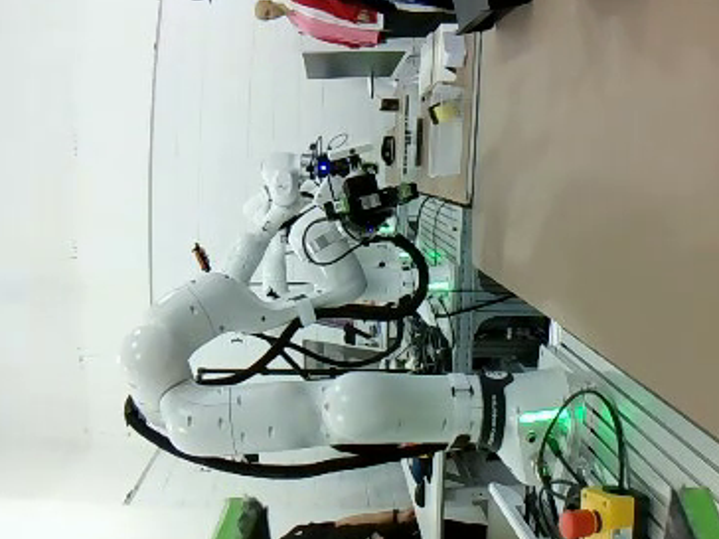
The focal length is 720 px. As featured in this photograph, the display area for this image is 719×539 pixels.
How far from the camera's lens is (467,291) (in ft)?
6.89

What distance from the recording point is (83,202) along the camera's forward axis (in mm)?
4389

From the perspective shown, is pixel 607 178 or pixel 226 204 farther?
pixel 226 204

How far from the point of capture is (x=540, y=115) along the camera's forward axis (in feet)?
2.84

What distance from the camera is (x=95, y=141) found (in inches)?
171.84

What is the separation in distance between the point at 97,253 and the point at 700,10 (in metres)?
4.41

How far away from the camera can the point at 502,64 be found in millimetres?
1077

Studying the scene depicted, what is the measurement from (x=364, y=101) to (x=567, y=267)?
4.05 m

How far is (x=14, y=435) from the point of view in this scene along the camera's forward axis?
442.0 centimetres

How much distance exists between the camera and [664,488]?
0.76 metres

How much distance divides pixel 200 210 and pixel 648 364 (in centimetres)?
419.9

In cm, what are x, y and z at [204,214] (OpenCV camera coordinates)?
(-100.0, -35.9, 453.0)

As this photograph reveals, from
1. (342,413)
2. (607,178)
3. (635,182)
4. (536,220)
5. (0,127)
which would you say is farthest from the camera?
(0,127)

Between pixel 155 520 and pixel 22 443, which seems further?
pixel 22 443

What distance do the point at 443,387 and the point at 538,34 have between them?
53.7cm

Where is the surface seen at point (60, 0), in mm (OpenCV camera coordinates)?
(-2002, -1773, 4232)

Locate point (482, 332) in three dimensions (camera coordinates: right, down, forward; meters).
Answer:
(0.368, 0.188, 2.111)

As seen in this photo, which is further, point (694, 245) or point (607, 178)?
point (607, 178)

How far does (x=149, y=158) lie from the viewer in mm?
4436

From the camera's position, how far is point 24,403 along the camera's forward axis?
4.41 m

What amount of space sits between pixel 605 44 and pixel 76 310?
14.248 feet

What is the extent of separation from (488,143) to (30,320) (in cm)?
404.8

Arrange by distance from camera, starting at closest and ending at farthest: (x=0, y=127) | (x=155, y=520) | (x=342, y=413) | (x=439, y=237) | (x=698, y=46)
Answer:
(x=698, y=46) → (x=342, y=413) → (x=439, y=237) → (x=155, y=520) → (x=0, y=127)
